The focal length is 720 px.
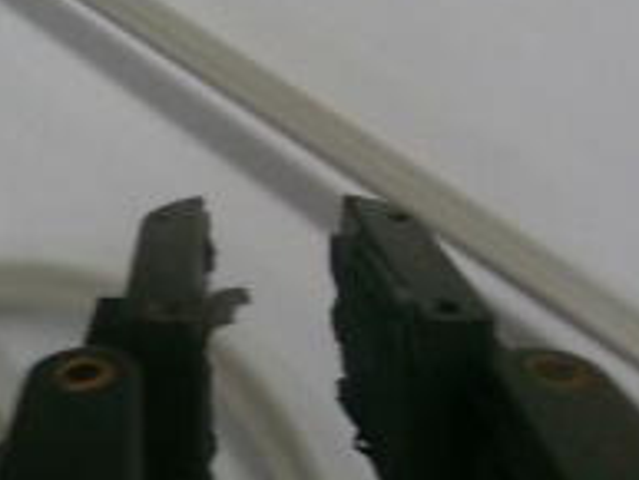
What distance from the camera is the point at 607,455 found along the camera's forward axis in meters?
0.065

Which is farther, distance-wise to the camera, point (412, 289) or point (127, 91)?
point (127, 91)

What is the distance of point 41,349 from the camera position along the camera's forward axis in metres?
0.156

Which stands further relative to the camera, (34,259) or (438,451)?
(34,259)

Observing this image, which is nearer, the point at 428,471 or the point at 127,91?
the point at 428,471

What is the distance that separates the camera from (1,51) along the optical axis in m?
0.180

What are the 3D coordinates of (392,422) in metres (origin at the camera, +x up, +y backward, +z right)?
(-0.021, -0.084, 0.008)

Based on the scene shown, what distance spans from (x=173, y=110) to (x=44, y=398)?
0.407 feet

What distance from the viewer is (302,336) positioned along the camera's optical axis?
0.165m

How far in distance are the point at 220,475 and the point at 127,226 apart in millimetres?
61

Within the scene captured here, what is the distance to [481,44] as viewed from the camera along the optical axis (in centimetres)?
19.8

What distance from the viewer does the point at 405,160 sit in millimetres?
184

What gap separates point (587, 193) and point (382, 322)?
0.116 metres

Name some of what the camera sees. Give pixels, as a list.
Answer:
- grey plastic clothes hanger [293,110]

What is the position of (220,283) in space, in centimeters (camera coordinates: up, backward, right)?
(-1.0, -16.7, -2.3)

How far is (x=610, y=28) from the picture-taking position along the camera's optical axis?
0.671 ft

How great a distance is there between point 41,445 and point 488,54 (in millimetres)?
167

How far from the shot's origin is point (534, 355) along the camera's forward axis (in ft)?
0.263
